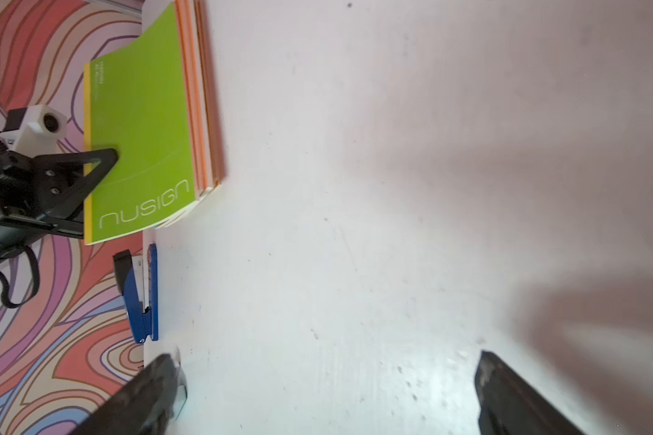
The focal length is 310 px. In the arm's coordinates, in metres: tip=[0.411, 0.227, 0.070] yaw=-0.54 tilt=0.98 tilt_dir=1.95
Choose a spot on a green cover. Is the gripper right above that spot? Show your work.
Green cover: at (135, 89)
Where the gripper would land: (428, 331)
Error right in the picture ≈ -0.329 m
Error up in the picture ≈ 0.177 m
Picture right, in the arm's axes = (cos(yaw), sin(yaw)) = (cos(-0.54), sin(-0.54)) = (0.858, -0.514)
Picture up, in the arm's axes = (-sin(yaw), cos(yaw)) = (0.514, 0.858)
Move = error right × picture right + error up × picture up = -0.329 × (0.858, -0.514) + 0.177 × (0.514, 0.858) = (-0.191, 0.321) m
New position = tip + move = (0.411, 0.227) + (-0.191, 0.321) = (0.220, 0.548) m
Distance to move = √((-0.191)² + 0.321²) = 0.374 m
Lined up (within 0.02 m)? 0.374 ≥ 0.02, so no
